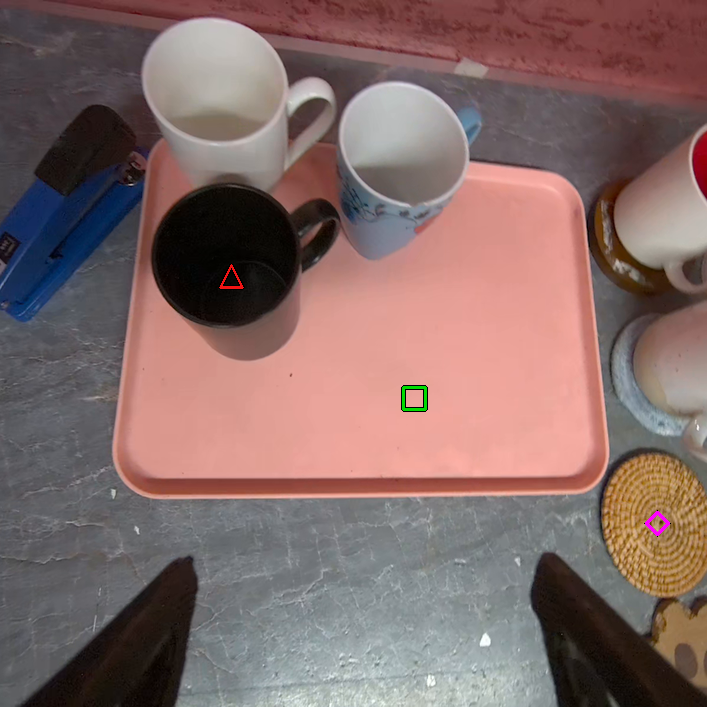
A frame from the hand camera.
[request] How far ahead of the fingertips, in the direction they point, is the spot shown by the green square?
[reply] 211 millimetres
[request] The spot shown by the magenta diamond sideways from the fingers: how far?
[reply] right: 250 millimetres
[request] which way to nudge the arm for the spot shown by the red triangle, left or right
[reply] left
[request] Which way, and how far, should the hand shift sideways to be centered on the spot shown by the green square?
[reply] right: 44 millimetres
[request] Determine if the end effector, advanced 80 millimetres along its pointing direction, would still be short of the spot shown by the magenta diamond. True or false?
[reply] true
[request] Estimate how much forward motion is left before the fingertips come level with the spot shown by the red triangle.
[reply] 242 millimetres
